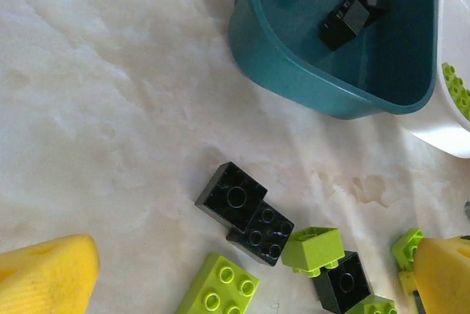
Quick check: fingertips to the lime brick @ (216,302), along the approach axis, how far? (Unit: meters) Tell me briefly.

About 0.051 m, forward only.

Shift the hand to face the lime brick @ (216,302): how much over and up or down? (Unit: meters) Tell me briefly.

0.022 m to the left and 0.091 m down, roughly.

